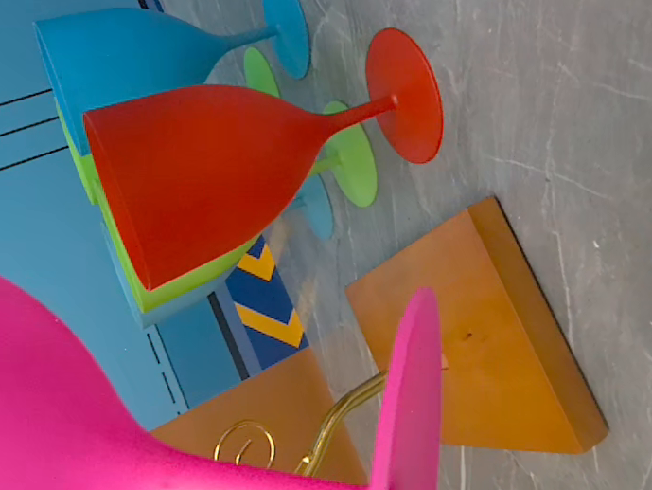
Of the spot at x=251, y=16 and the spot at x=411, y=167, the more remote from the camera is the spot at x=251, y=16.
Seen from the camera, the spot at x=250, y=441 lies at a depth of 73.7 cm.
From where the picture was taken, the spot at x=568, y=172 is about 26.4 cm away.
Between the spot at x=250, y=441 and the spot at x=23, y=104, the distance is 45.4 cm.
